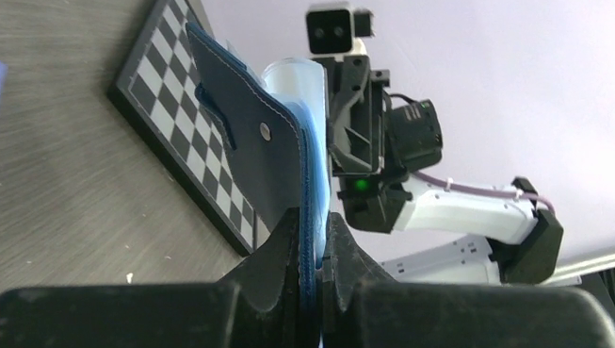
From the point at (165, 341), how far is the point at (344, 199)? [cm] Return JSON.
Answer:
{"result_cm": 41.9}
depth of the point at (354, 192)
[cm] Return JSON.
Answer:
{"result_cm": 44.2}
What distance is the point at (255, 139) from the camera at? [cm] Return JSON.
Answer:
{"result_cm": 14.4}
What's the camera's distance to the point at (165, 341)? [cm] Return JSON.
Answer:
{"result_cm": 3.2}
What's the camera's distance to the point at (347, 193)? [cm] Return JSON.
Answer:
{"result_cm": 44.5}
